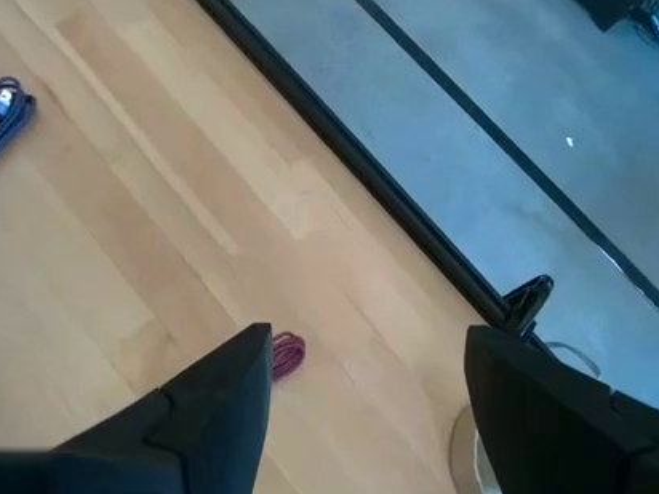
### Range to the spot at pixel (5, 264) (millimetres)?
Looks like 391 millimetres.

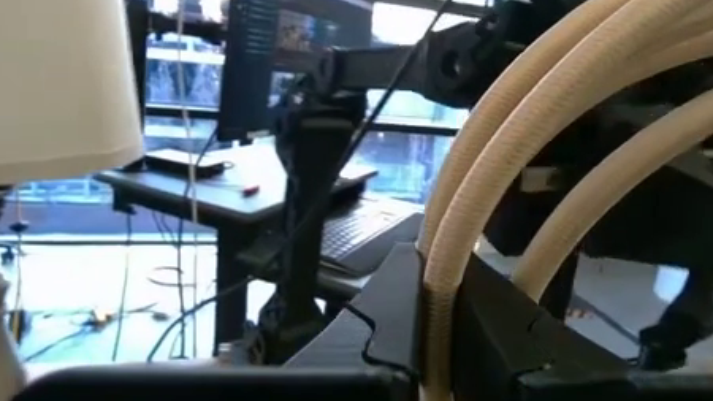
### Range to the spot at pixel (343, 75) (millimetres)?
Looks like 469 millimetres.

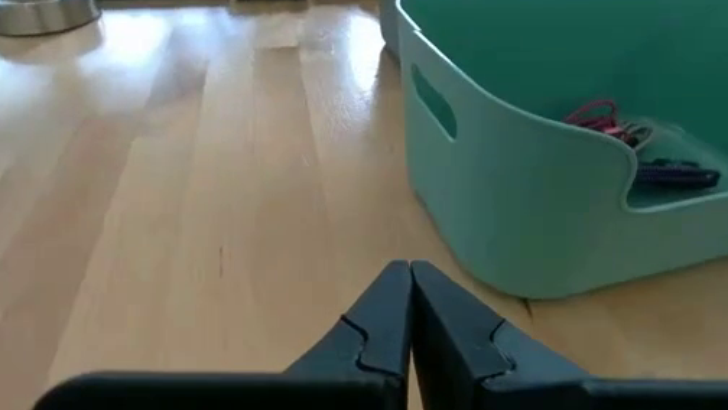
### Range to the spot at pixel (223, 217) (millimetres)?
Looks like 299 millimetres.

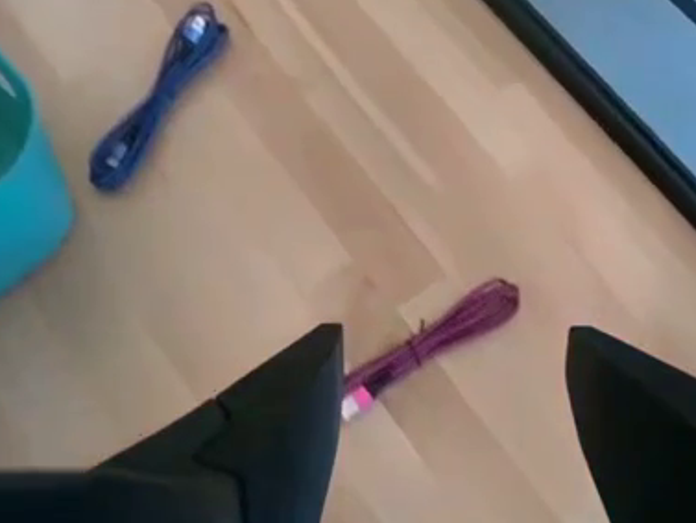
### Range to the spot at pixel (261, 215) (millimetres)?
Looks like 443 millimetres.

